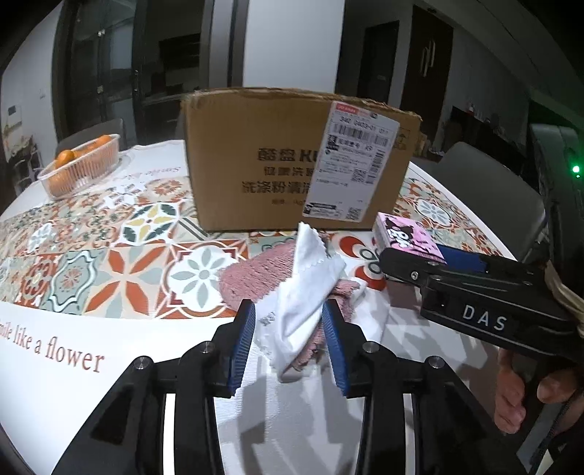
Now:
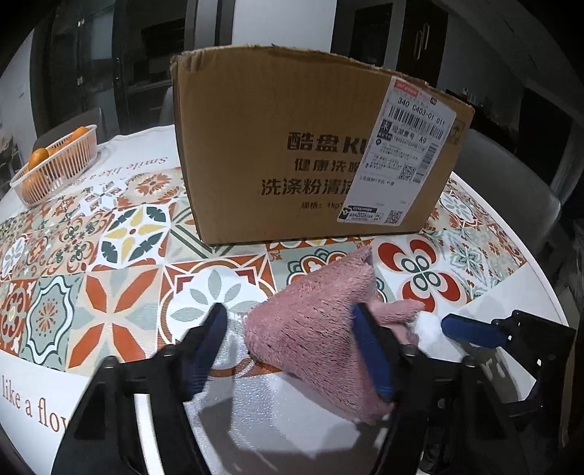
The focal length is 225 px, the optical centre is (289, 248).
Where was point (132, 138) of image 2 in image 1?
[149, 148]
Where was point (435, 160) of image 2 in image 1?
[384, 164]
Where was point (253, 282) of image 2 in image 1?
[234, 257]
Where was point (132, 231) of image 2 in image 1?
[149, 221]
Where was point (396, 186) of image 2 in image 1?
[350, 187]
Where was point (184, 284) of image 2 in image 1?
[184, 256]
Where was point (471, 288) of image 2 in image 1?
hidden
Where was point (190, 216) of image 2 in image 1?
[194, 212]
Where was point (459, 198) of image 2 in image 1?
[439, 205]
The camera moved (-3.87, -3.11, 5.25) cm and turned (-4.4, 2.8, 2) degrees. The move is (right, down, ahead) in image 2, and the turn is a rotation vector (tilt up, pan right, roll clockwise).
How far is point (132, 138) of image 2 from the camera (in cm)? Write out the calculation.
In image 1: (149, 148)
Lens distortion: too large to triangulate
Depth by eye ~ 40.4 cm
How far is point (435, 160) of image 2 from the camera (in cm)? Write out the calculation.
In image 1: (384, 164)
Lens distortion: too large to triangulate
Depth by eye ~ 15.1 cm
